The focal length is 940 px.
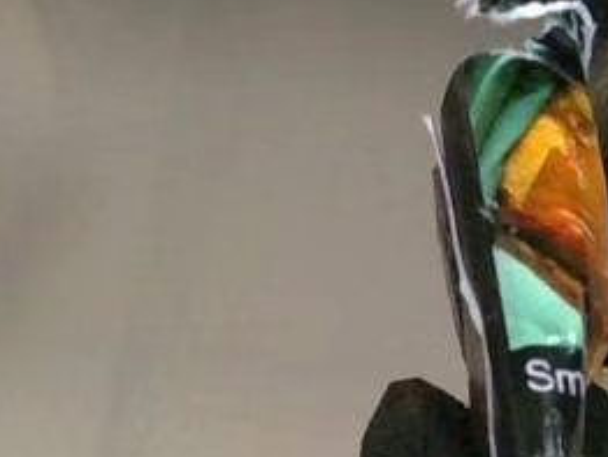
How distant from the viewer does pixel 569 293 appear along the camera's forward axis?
83 mm

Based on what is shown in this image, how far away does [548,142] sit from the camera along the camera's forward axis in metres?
0.092

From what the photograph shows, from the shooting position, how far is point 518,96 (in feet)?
0.310

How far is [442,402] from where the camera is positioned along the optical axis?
0.083 m

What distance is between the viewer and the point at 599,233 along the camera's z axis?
9.0cm

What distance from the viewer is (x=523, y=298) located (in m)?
0.081

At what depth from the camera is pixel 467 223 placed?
0.086 metres
